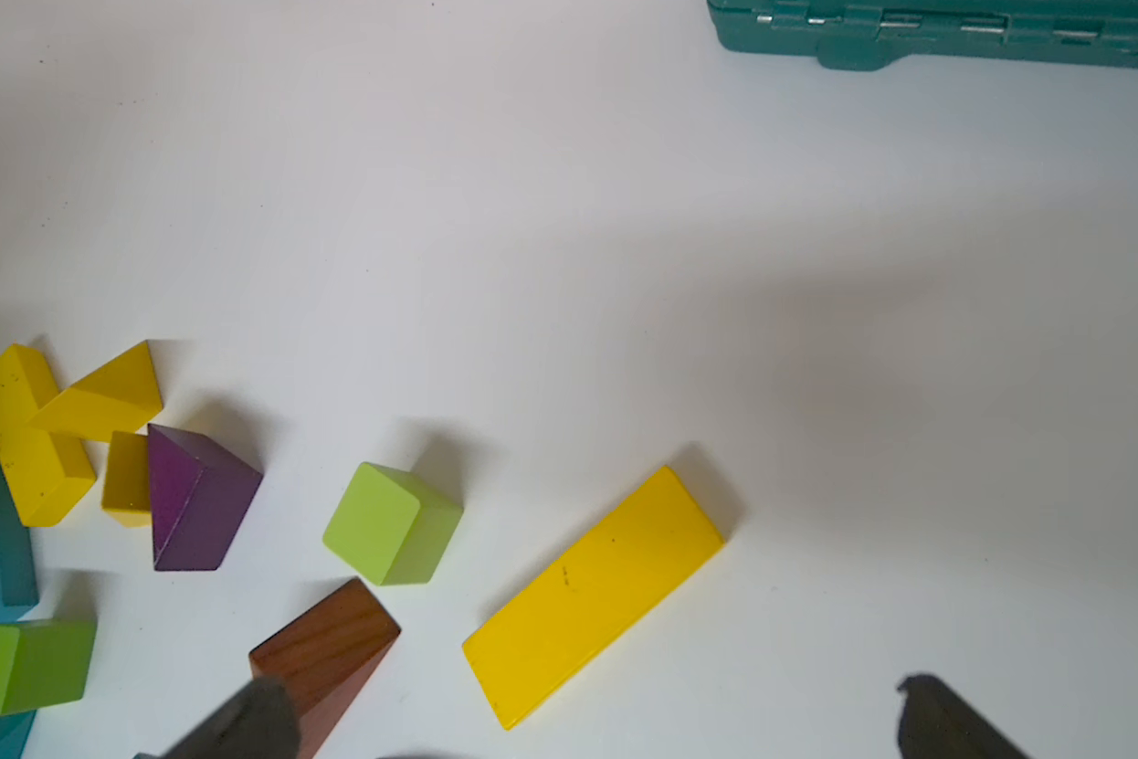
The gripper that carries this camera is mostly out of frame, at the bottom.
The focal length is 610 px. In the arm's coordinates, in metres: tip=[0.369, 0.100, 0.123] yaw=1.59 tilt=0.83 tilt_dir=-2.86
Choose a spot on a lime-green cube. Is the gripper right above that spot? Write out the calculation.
Lime-green cube: at (391, 521)
Where the gripper would land: (687, 652)
Error right in the image ≈ -0.094 m
Error up in the image ≈ 0.039 m
Image right, in the arm's axes = (cos(yaw), sin(yaw)) = (cos(1.59), sin(1.59)) = (-0.019, 1.000)
Image up, in the arm's axes = (-sin(yaw), cos(yaw)) = (-1.000, -0.019)
Move = error right × image right + error up × image up = -0.094 × (-0.019, 1.000) + 0.039 × (-1.000, -0.019) = (-0.037, -0.095) m
Target = tip + move = (0.369, 0.100) + (-0.037, -0.095) = (0.332, 0.005) m
Distance to move = √((-0.037)² + (-0.095)²) = 0.102 m
Lined up (within 0.02 m)? 0.102 ≥ 0.02, so no
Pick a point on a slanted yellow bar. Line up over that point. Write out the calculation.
Slanted yellow bar: at (592, 598)
Where the gripper would land: (687, 652)
Error right in the image ≈ -0.028 m
Error up in the image ≈ 0.016 m
Image right, in the arm's axes = (cos(yaw), sin(yaw)) = (cos(1.59), sin(1.59)) = (-0.019, 1.000)
Image up, in the arm's axes = (-sin(yaw), cos(yaw)) = (-1.000, -0.019)
Move = error right × image right + error up × image up = -0.028 × (-0.019, 1.000) + 0.016 × (-1.000, -0.019) = (-0.015, -0.028) m
Target = tip + move = (0.369, 0.100) + (-0.015, -0.028) = (0.354, 0.072) m
Distance to move = √((-0.015)² + (-0.028)²) = 0.032 m
Lined up already (within 0.02 m)? 0.032 ≥ 0.02, so no
